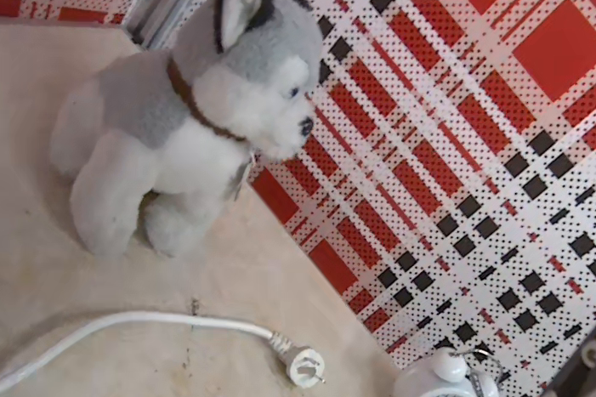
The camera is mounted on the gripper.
Suppose the husky plush gets nudged to the right in the picture; would it end up more centred?
a: yes b: no
a
Which direction, right or left, would a camera pan that heads toward the husky plush?
a: left b: right
a
